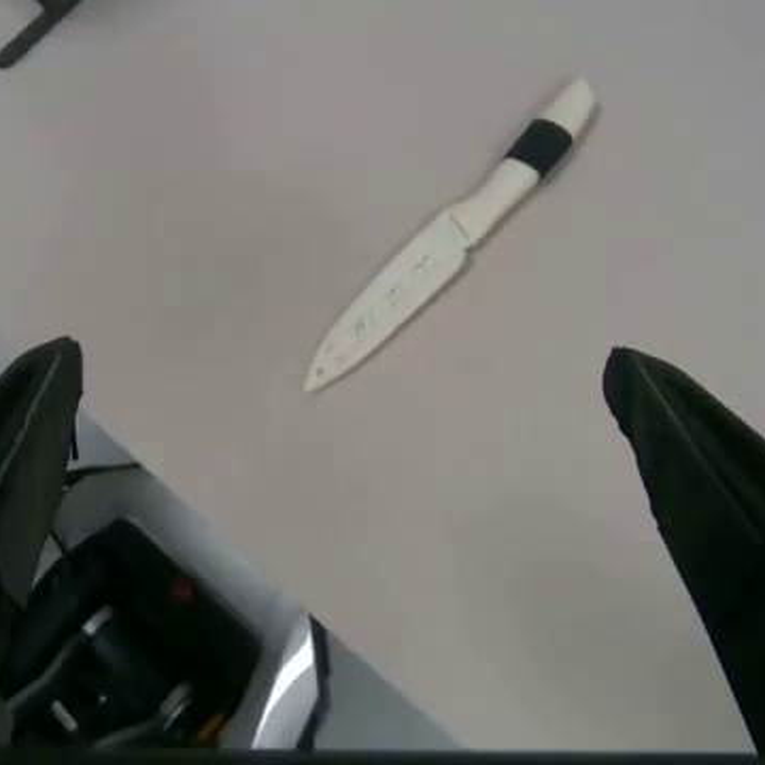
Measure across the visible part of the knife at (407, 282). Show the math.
Actual span ≈ 21.2 cm
Edge pixels: (304, 386), (594, 96)
Span in pixels = √((594 − 304)² + (386 − 96)²) = 410 px
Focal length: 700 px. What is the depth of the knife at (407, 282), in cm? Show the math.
Distance from the camera = focal length × actual span ÷ span in pixels = 700 × 21.2 ÷ 410 = 36.2 cm
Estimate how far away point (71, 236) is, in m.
0.381
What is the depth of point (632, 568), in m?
0.301
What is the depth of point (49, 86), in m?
0.409
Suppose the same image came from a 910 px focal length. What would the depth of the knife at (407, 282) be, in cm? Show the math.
Distance from the camera = focal length × actual span ÷ span in pixels = 910 × 21.2 ÷ 410 = 47.1 cm
